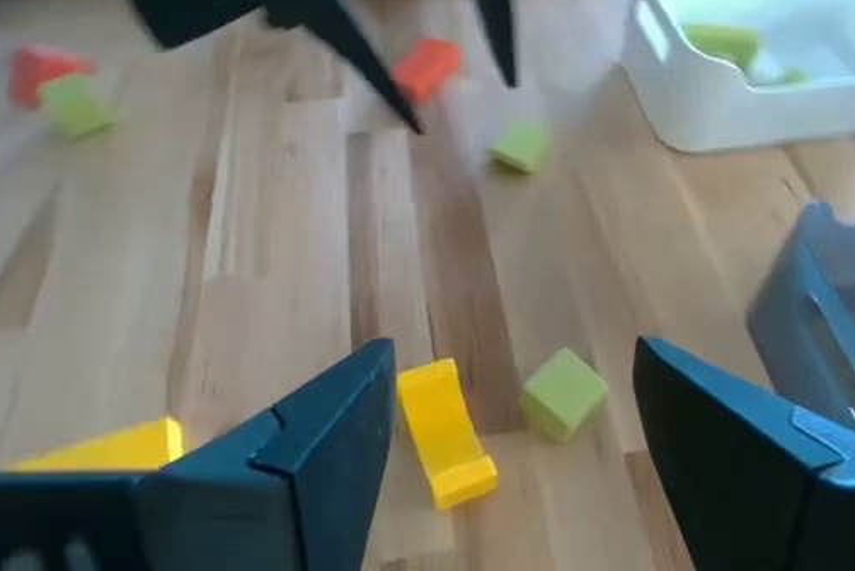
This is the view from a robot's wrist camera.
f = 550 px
Would getting the green cube at (562, 397) to the red block at (430, 65) involve moving it closer to the camera or farther from the camera?

farther

As the image shows it, is the red block at (430, 65) left or right of the green cube at (562, 397)?

left

In screen terms, is the green cube at (562, 397) up or down from the red block at (430, 65)?

down

depth check: moving the yellow arch block at (460, 467) to the red block at (430, 65), does it go closer to the camera or farther from it?

farther

